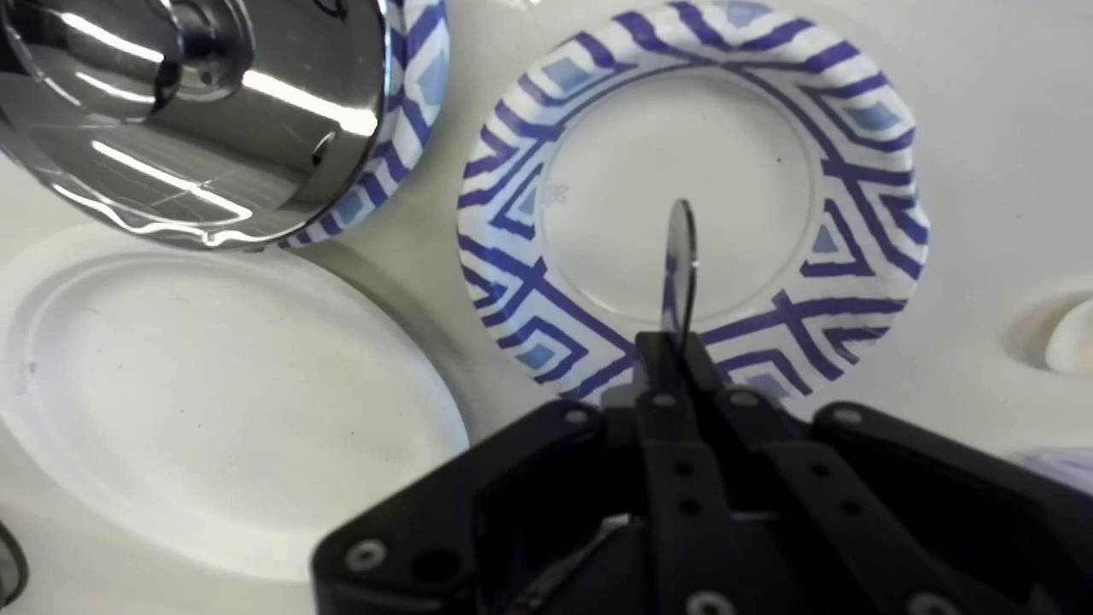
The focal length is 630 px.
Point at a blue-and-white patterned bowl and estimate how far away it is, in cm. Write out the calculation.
Pixel: (711, 103)
Edge pixels: (458, 206), (916, 194)
Apparent span = sqrt((916 - 458)**2 + (206 - 194)**2) = 458 px
Physical span ~ 14.2 cm
Depth = focal length * physical span / apparent span = 630 * 14.2 / 458 = 19.5 cm
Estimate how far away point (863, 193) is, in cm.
20.7
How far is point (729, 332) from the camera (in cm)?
25.0
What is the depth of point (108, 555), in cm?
38.7
